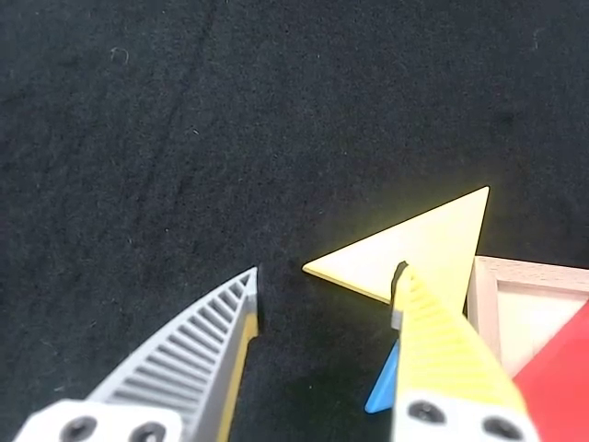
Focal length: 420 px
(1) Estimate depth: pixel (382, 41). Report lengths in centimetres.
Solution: I'd say 20.7 cm.
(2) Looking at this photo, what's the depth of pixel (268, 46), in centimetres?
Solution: Close to 19.9 cm.
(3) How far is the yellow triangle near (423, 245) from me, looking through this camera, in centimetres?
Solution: It's about 17.4 cm away.
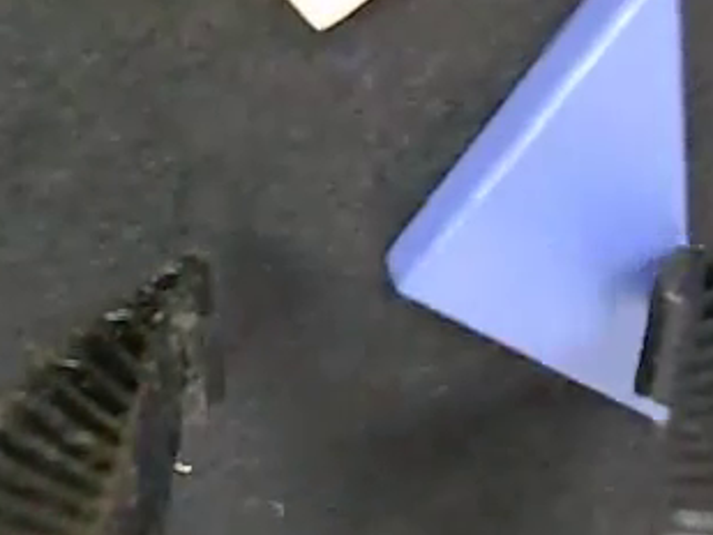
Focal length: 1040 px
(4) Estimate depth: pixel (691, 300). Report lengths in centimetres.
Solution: I'd say 11.5 cm.
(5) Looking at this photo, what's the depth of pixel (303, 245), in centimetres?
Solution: Close to 13.1 cm.
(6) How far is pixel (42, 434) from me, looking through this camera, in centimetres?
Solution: It's about 9.8 cm away.
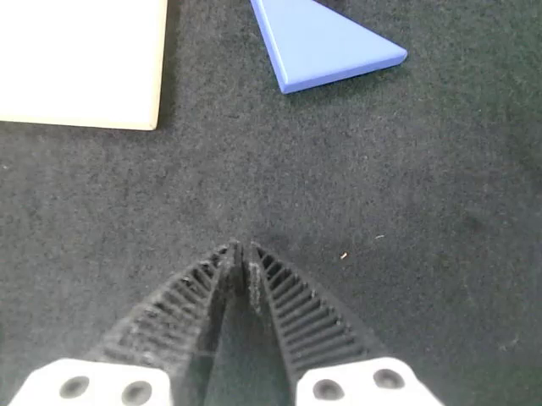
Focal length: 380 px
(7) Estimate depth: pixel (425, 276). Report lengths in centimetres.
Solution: I'd say 14.3 cm.
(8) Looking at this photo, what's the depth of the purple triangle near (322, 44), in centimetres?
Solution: Close to 14.2 cm.
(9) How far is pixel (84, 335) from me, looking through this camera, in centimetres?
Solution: It's about 13.5 cm away.
